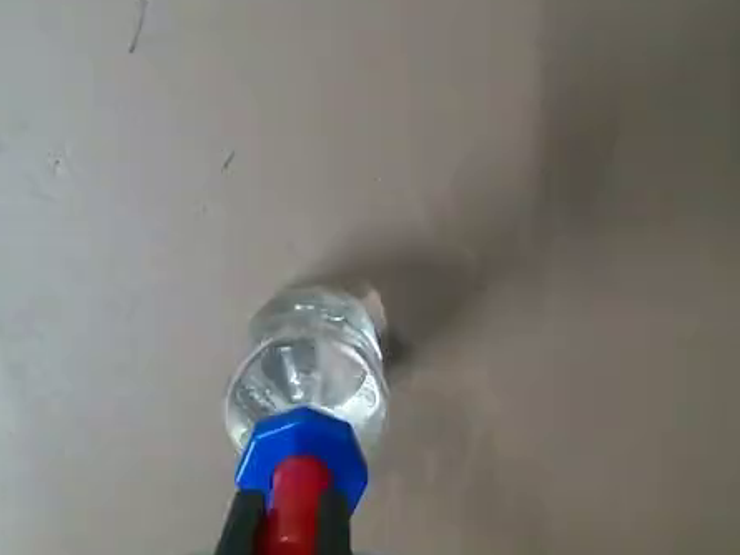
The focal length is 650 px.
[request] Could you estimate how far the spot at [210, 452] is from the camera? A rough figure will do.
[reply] That's 28cm.
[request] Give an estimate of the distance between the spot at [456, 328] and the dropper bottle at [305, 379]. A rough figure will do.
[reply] Roughly 9cm in a straight line.
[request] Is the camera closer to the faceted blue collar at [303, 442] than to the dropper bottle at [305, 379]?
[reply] Yes.
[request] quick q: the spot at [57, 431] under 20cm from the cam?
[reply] No.
